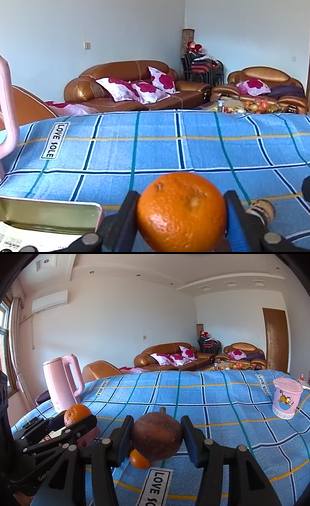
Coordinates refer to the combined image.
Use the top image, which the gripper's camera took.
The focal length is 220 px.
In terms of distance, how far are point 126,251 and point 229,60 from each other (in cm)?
448.1

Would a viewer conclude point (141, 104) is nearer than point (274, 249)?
No

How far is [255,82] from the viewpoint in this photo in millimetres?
3255

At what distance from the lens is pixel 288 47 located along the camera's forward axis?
11.154 feet

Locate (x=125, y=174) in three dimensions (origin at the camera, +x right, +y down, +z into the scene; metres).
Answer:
(-0.045, 0.073, 0.327)

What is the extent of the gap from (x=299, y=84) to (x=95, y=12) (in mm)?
3433

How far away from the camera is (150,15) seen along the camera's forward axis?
350.1 centimetres

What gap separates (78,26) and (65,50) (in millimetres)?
349

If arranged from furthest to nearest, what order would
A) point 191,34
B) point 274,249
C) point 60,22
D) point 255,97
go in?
point 191,34, point 255,97, point 60,22, point 274,249

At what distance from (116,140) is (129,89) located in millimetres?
2103

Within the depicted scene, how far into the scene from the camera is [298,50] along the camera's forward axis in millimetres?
3322

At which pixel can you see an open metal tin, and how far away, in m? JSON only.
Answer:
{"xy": [44, 206], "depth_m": 0.202}

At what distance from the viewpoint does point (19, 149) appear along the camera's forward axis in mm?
384

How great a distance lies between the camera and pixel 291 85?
3.119 meters

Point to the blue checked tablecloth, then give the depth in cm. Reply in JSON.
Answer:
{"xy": [188, 143], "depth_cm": 38.5}

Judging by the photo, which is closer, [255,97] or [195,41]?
[255,97]

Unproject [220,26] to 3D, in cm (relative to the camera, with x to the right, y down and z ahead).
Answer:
(127.1, -203.3, 402.2)

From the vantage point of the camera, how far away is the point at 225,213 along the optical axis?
9.6 cm

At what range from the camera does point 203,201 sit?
0.095 metres
